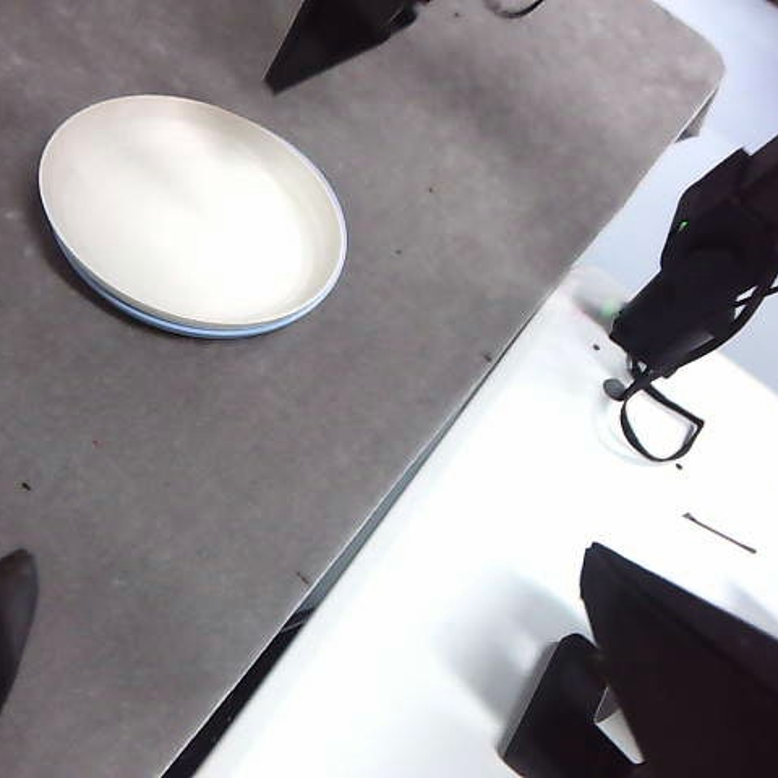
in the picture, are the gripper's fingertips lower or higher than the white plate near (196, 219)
The gripper's fingertips are lower in the picture.
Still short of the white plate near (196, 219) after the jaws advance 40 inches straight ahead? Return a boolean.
false
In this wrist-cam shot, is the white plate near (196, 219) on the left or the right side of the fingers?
From what I can see, left.
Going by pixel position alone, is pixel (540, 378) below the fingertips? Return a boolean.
False.
